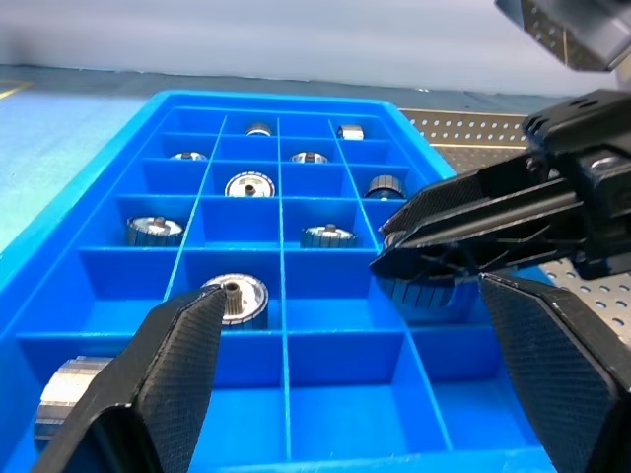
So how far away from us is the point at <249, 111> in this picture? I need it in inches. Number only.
15.4
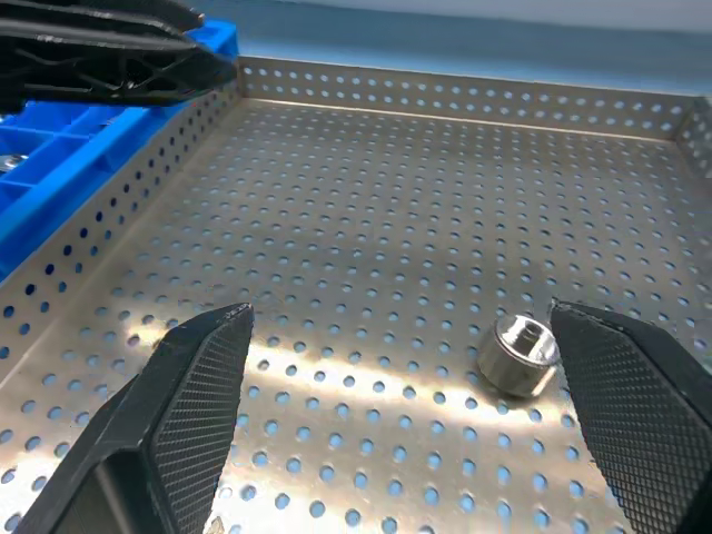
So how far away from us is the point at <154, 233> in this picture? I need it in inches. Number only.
12.7
